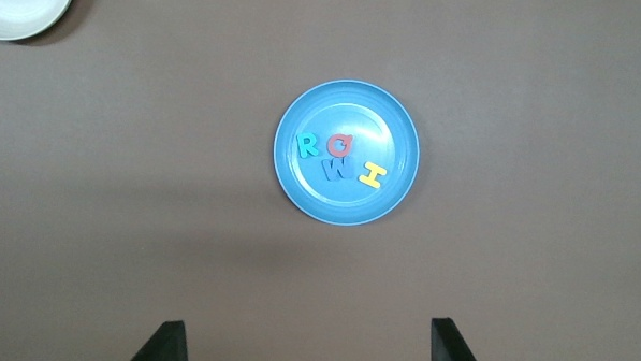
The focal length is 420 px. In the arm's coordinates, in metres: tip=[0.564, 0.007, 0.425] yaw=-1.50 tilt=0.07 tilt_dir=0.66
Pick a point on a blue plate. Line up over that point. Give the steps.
Blue plate: pixel (345, 201)
Going straight down, the gripper lands at: (338, 198)
Offset right in the picture ≈ 0.010 m
Offset up in the picture ≈ -0.004 m
Picture right, in the arm's axes = (cos(yaw), sin(yaw)) = (cos(-1.50), sin(-1.50)) = (0.071, -0.997)
Picture up, in the arm's axes = (-sin(yaw), cos(yaw)) = (0.997, 0.071)
Move = offset right * picture right + offset up * picture up = 0.010 * (0.071, -0.997) + (-0.004) * (0.997, 0.071) = (-0.003, -0.010) m
New position = tip + move = (0.564, 0.007) + (-0.003, -0.010) = (0.561, -0.003) m
Length of the move = sqrt((-0.003)^2 + (-0.010)^2) = 0.010 m
Lined up to begin with (within 0.02 m)? 0.010 < 0.02, so yes
